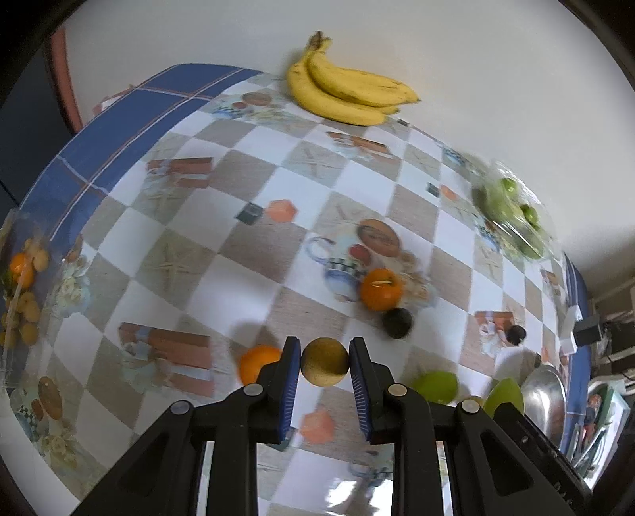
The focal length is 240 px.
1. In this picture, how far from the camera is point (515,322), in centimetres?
26.1
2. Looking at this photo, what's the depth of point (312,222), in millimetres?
239
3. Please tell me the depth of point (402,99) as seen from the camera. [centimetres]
28.7
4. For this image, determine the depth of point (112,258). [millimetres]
178
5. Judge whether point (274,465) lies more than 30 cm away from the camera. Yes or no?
no
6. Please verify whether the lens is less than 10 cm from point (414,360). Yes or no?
no
